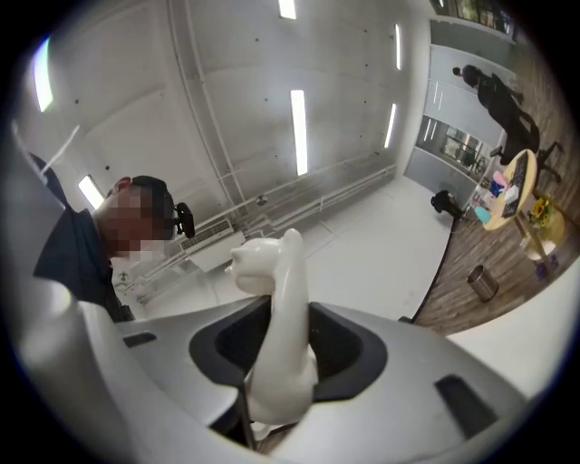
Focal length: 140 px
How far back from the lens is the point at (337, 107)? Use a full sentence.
From the lens, the point at (337, 107) is about 253 centimeters away.
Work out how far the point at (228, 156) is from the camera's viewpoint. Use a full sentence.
From the lens, the point at (228, 156) is about 207 centimeters away.
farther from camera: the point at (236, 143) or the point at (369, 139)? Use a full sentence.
Of the point at (236, 143) and the point at (369, 139), the one sitting further away is the point at (369, 139).
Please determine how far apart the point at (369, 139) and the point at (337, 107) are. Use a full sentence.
The distance from the point at (369, 139) to the point at (337, 107) is 197 centimeters.
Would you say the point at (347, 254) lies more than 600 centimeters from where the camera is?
no
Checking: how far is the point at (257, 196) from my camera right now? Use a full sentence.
The distance between the lens and the point at (257, 196) is 208 centimeters.
